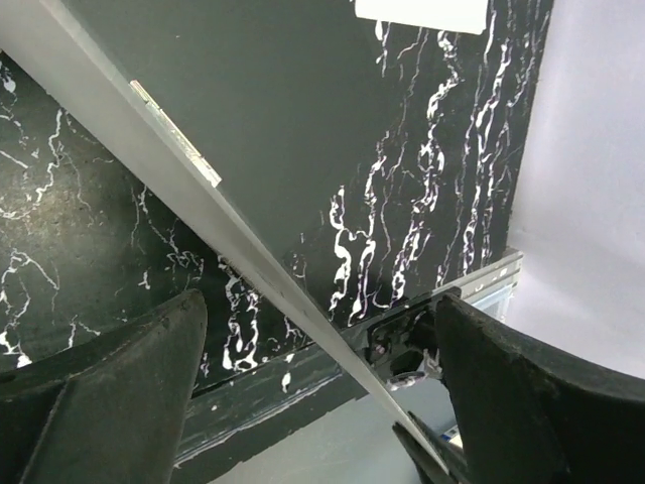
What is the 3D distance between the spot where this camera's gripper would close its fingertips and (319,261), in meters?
0.327

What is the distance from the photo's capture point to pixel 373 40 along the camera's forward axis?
427 mm

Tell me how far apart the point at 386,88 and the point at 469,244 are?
0.315 m

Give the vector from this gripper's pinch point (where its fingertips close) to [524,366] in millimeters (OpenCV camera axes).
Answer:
(40, 5, -67)

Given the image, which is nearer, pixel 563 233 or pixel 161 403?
pixel 161 403

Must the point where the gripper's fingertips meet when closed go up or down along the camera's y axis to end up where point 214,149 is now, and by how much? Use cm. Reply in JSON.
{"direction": "up", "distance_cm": 9.4}

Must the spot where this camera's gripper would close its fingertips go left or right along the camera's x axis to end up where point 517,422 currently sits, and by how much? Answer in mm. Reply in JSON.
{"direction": "right", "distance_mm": 39}

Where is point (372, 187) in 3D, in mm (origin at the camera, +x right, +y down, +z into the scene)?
(56, -62, 492)

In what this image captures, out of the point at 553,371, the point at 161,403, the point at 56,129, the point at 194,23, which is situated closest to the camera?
the point at 553,371

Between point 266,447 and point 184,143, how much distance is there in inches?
14.61

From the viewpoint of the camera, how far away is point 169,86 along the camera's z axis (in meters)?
0.319

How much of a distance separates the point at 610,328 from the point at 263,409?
58.0 cm

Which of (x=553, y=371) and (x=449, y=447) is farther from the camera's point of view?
(x=449, y=447)

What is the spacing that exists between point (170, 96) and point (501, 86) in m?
0.460

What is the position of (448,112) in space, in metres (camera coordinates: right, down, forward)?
(0.156, -0.160, 0.537)

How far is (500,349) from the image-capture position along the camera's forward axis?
9.2cm

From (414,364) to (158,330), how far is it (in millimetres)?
628

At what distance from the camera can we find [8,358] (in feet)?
1.008

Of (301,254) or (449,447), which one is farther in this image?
(301,254)

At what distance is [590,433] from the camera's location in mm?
60

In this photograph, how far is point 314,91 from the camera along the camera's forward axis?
402 millimetres

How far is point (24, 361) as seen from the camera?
12.41 inches

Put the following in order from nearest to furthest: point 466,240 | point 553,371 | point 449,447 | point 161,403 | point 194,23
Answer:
point 553,371 < point 161,403 < point 449,447 < point 194,23 < point 466,240

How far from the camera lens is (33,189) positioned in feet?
0.936

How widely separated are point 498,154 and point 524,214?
17.2 cm

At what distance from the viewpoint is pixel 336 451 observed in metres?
0.618

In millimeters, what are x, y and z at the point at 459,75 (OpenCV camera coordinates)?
(166, -203, 528)
